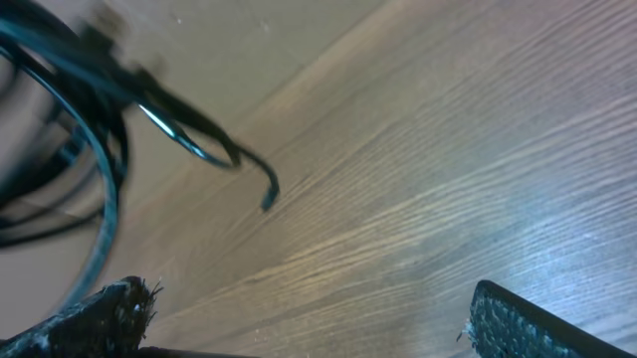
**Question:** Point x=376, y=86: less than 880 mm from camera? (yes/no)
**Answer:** Yes.

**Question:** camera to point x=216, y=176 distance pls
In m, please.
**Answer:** It's 0.696 m away.

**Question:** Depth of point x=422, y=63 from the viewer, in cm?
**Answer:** Maybe 46.3 cm.

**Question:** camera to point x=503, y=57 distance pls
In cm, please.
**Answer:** 38.8 cm, roughly.

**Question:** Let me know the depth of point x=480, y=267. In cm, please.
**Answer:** It's 31.5 cm away.

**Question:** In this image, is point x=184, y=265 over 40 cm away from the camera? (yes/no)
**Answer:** Yes.

